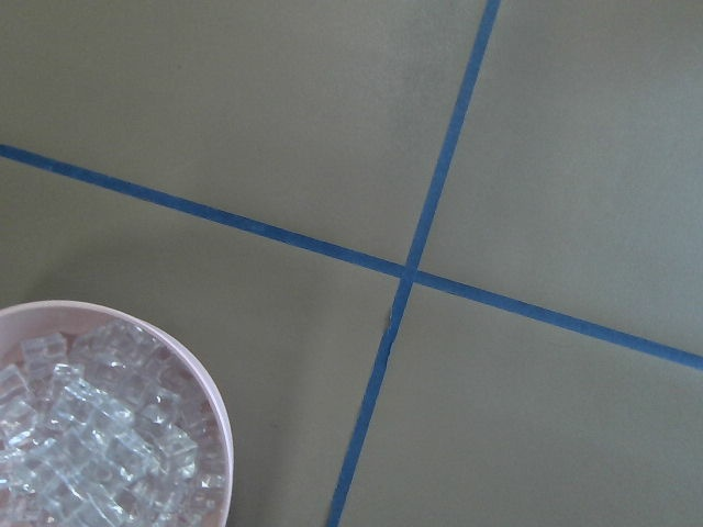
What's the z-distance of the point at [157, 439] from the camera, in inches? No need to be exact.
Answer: 13
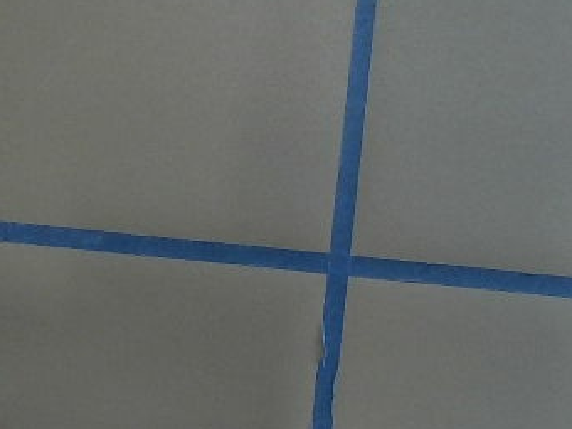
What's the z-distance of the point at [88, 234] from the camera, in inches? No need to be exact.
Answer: 15
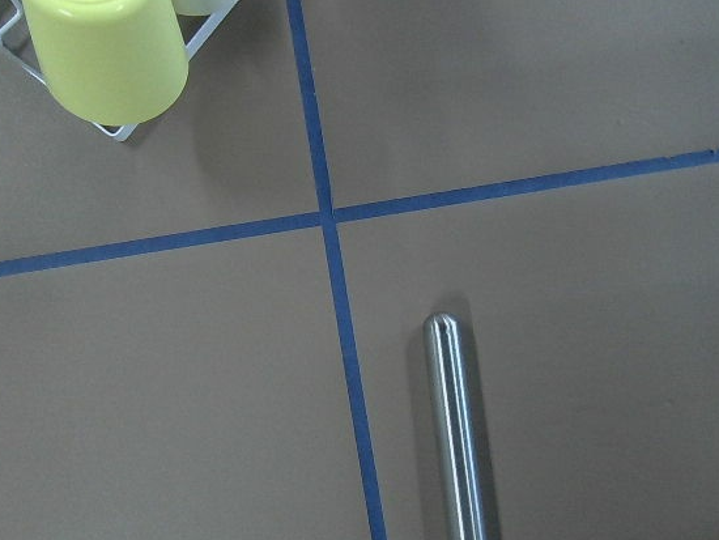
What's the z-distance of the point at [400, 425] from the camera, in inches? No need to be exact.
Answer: 16
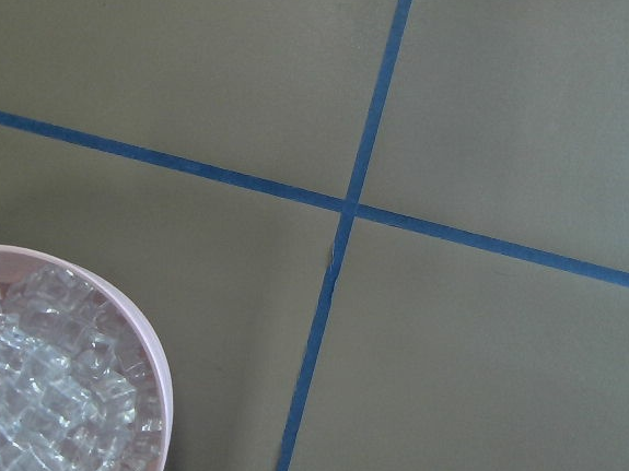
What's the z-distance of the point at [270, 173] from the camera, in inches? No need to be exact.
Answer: 15
